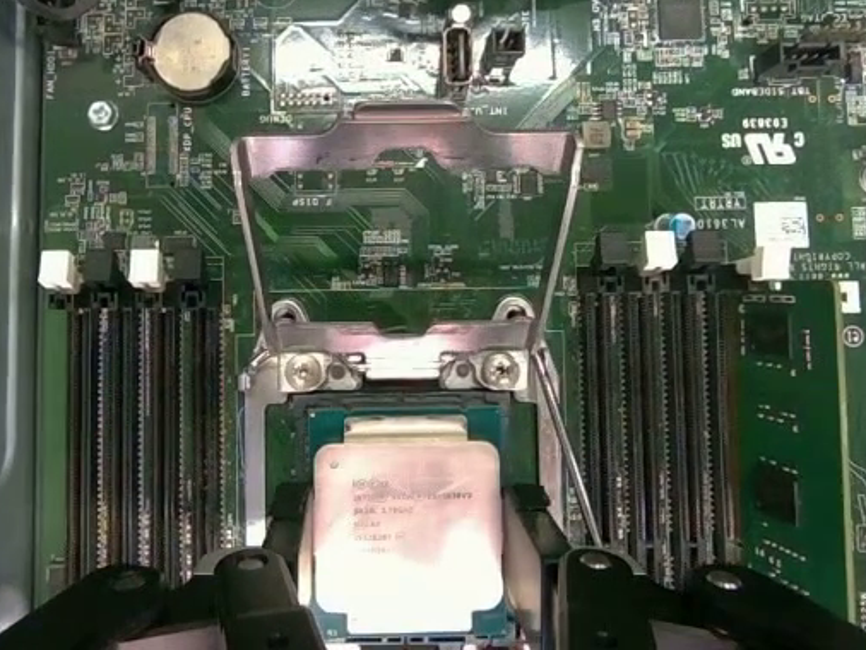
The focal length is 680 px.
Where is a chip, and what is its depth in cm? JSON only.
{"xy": [682, 21], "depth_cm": 17.0}
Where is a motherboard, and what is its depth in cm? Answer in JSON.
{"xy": [651, 166], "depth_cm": 16.7}
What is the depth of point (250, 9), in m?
0.173
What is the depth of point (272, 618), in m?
0.092
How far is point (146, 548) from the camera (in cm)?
16.2
